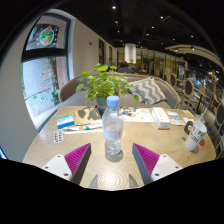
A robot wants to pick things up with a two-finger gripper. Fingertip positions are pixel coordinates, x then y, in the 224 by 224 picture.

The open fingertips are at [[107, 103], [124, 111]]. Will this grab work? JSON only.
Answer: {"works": true}

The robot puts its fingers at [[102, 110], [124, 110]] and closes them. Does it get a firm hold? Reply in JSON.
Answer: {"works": true}

